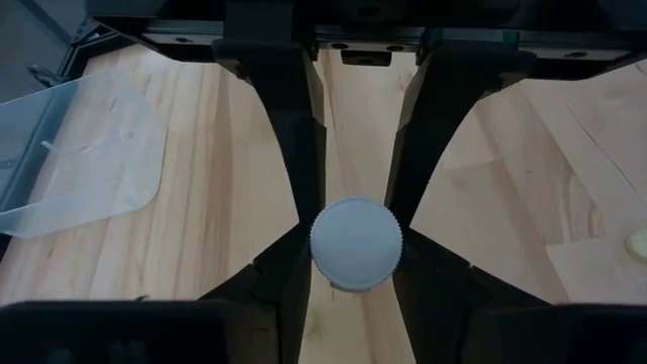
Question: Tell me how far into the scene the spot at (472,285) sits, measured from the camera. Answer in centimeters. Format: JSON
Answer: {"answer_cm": 6.5}

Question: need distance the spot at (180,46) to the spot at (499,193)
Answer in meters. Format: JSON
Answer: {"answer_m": 0.255}

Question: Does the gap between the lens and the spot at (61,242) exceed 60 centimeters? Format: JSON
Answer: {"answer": false}

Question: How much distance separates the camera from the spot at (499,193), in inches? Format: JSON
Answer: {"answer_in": 10.6}

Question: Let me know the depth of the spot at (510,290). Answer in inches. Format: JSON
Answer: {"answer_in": 2.5}

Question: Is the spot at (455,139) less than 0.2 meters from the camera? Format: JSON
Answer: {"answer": false}

